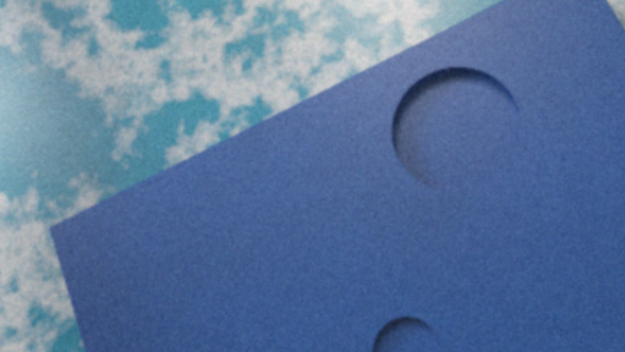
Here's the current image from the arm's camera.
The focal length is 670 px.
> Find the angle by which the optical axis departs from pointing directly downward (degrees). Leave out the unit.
20
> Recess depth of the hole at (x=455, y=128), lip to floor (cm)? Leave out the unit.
0.5
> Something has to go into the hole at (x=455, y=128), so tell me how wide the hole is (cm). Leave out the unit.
3.7
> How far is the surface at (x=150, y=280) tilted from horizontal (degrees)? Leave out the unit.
0
